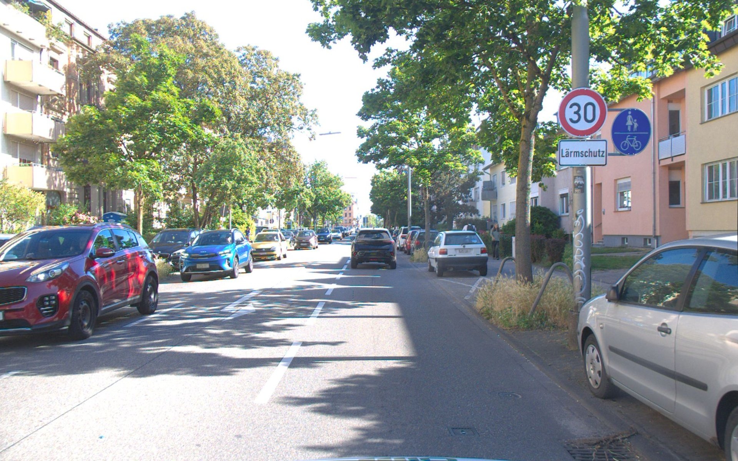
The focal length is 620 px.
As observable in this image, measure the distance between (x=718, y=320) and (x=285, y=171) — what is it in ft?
152

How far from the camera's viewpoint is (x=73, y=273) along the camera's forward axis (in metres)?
8.76

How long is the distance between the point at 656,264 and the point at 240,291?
38.1ft

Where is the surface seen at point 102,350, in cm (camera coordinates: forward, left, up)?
(787, 346, -149)

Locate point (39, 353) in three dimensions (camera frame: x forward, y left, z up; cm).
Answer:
(788, 427, -153)

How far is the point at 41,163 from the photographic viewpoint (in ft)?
120

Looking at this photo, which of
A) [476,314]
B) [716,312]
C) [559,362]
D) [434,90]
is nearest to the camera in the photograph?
[716,312]

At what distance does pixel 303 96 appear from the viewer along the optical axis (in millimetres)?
44585

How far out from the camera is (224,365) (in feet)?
22.5

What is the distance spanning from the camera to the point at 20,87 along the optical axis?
3432 centimetres

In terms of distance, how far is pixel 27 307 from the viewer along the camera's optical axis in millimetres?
8300

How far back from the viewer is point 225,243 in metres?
20.3

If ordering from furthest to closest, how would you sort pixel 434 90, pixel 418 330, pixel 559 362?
pixel 434 90
pixel 418 330
pixel 559 362

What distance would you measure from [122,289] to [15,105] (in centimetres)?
2957

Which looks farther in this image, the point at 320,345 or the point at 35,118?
the point at 35,118

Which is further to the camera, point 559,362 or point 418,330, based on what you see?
point 418,330

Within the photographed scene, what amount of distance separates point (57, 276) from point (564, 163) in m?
7.01

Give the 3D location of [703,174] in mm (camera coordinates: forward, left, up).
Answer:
(25317, -13387, 2021)

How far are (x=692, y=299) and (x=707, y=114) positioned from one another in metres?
24.5

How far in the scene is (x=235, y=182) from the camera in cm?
3348

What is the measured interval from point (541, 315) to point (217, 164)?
2795 cm

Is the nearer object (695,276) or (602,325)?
(695,276)

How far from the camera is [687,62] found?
9123 mm
